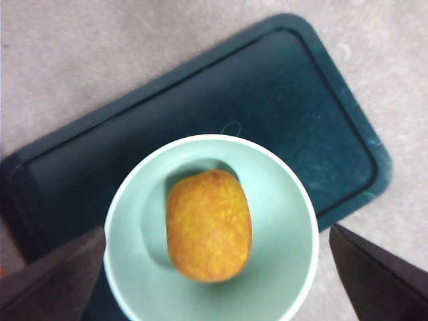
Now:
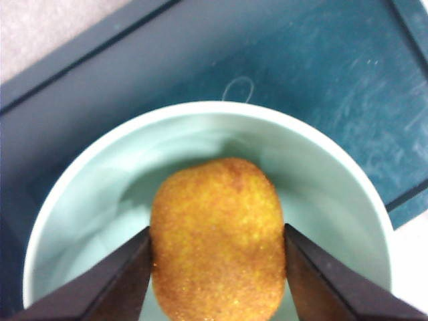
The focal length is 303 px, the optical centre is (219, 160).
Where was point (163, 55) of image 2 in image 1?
[184, 105]
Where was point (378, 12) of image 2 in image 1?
[319, 86]
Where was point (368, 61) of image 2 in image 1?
[313, 116]
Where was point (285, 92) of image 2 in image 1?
[261, 132]
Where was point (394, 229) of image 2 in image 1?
[332, 224]
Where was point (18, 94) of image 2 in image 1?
[89, 125]
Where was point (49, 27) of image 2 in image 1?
[113, 84]
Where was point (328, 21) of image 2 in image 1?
[288, 91]
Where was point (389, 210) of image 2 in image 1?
[328, 211]
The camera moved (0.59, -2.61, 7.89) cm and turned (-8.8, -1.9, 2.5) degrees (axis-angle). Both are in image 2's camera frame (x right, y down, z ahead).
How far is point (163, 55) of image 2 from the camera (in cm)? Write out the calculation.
In image 1: (184, 105)
Lens distortion: small
With the camera's turn undone = (184, 105) rotated by (8.8, 1.9, -2.5) degrees = (189, 57)
Disparity in x = 189 − 163 = 26 px
Pixels from centre = 189 − 219 = -30 px
Depth = (focal length × move right − pixels from centre × move ahead) ÷ disparity = (303 × 0.59 − (-30) × 7.89) ÷ 26 = (178.77 − (-236.7)) ÷ 26 = 415.47 ÷ 26 = 16.0 cm
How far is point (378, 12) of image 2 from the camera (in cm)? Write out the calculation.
In image 1: (319, 86)
Lens distortion: small
With the camera's turn undone = (319, 86) rotated by (8.8, 1.9, -2.5) degrees = (331, 28)
Disparity in x = 331 − 378 = -47 px
Pixels from centre = 331 − 219 = 112 px
Depth = (focal length × move right − pixels from centre × move ahead) ÷ disparity = (303 × 0.59 − 112 × 7.89) ÷ (-47) = (178.77 − 883.68) ÷ (-47) = -704.91 ÷ (-47) = 15.0 cm
